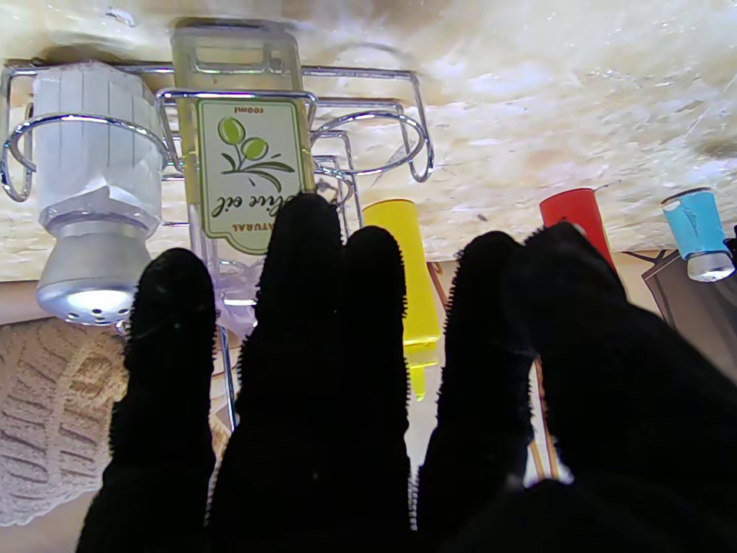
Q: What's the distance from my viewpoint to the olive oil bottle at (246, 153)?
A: About 5.3 inches.
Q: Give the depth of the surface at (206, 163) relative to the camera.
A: The depth is 5.2 inches.
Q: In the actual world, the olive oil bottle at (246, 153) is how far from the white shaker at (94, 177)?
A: About 2.1 inches, straight-line.
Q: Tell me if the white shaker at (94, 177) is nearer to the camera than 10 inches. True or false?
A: true
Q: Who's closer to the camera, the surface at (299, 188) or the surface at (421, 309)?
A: The surface at (299, 188) is closer to the camera.
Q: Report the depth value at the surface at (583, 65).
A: Roughly 8.2 inches.
